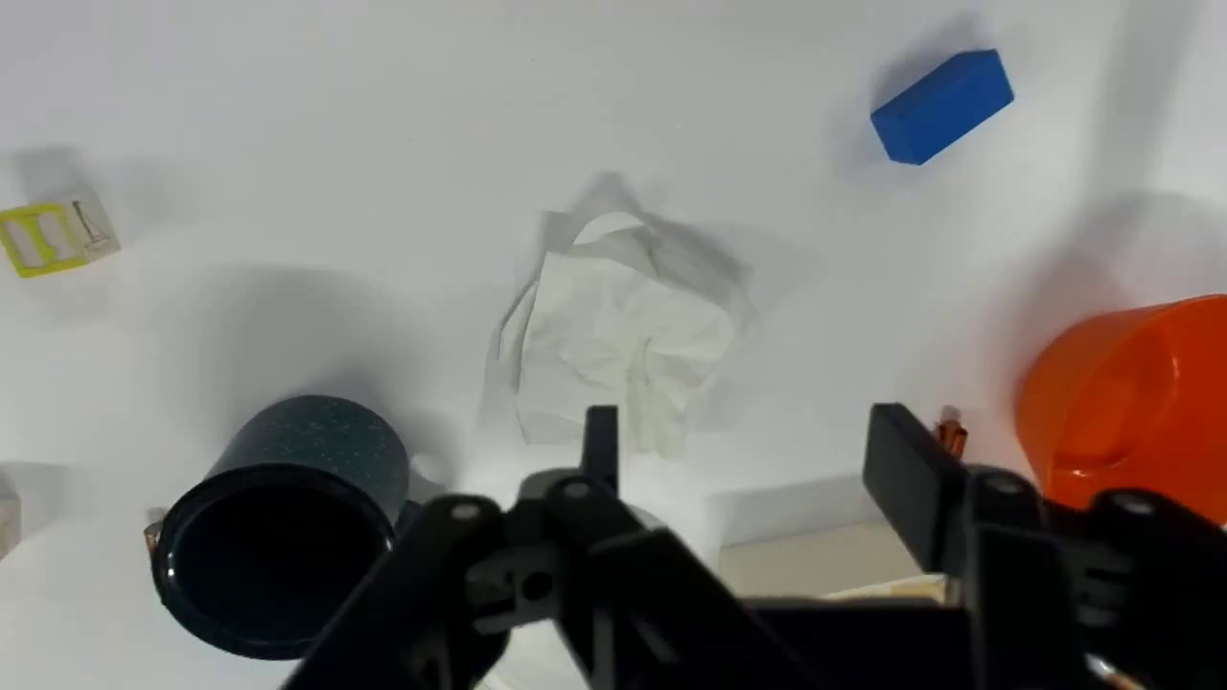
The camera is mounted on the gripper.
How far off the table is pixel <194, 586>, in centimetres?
around 8.8cm

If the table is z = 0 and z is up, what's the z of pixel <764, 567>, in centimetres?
around 2.6cm

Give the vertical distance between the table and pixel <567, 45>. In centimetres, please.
around 0.0cm

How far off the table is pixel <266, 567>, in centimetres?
around 5.7cm

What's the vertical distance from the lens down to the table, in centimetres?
around 38.0cm

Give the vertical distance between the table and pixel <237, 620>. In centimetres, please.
around 8.5cm

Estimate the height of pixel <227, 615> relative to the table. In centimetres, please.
around 8.5cm

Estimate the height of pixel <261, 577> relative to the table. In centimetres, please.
around 6.2cm

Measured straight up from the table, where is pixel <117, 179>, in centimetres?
around 0.0cm

